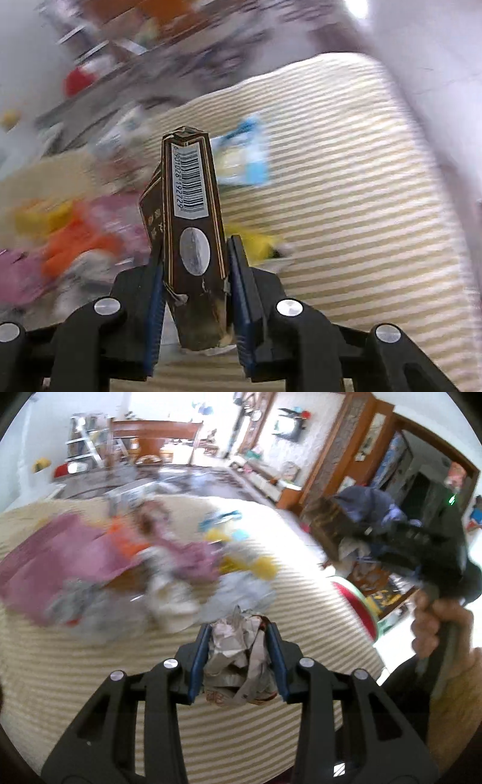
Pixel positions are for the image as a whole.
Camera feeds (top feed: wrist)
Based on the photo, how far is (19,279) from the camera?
24.7 cm

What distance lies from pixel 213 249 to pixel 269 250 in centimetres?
14.8

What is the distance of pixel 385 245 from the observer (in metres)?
0.228

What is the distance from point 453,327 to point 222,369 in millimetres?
167

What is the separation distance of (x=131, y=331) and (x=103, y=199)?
0.276 metres

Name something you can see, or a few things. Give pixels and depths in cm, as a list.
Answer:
- barcode (192, 211): 10.6 cm

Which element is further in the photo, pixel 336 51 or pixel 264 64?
pixel 264 64

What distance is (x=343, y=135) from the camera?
306 mm

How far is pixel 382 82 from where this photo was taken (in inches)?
12.51

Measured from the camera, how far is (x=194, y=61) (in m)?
0.569

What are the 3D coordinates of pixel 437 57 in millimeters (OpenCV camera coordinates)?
(1011, -646, 1315)

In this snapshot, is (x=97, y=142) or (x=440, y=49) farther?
(x=440, y=49)

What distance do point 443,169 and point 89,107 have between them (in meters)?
0.710

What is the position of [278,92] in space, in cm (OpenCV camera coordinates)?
(4.9, -12.6, 39.1)

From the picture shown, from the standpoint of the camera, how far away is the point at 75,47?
3.548 feet

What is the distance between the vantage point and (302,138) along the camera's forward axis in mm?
329

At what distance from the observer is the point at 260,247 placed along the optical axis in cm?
24.2

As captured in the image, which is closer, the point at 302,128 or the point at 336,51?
the point at 302,128
